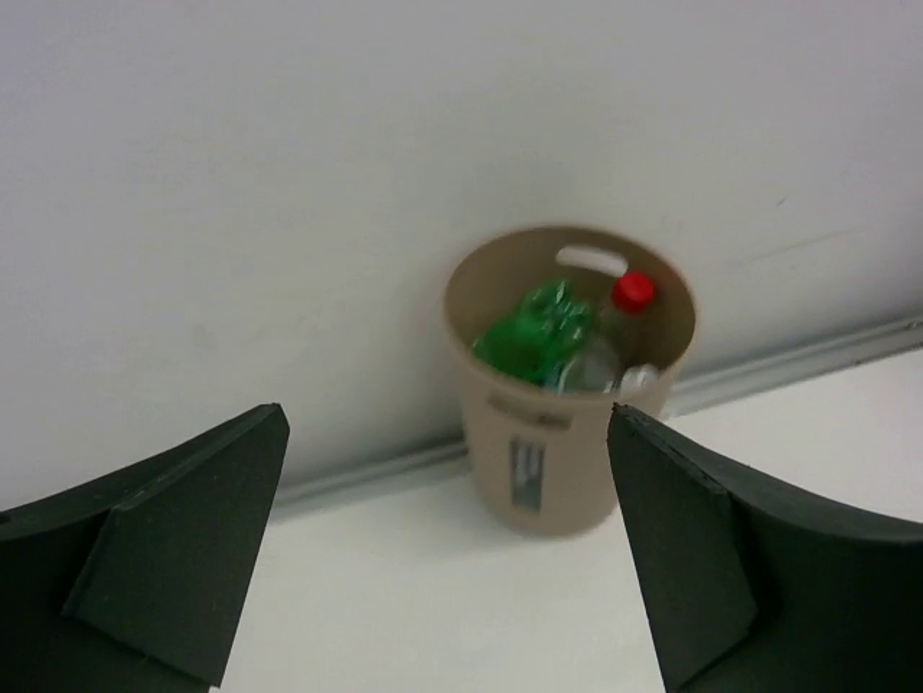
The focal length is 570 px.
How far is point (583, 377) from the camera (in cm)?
43.5
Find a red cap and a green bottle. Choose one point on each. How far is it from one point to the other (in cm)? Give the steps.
Red cap: at (632, 292), depth ≈ 45.5 cm
Green bottle: at (550, 325), depth ≈ 41.9 cm
Difference across the image ≈ 7.7 cm
Depth difference = 45.5 - 41.9 = 3.6 cm
Straight-line distance = √(difference across the image² + depth difference²) = √(7.7² + 3.6²) = 8.5 cm
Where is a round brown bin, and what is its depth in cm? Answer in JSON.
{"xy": [537, 441], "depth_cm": 41.5}
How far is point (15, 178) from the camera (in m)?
0.361
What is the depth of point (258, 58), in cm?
35.1
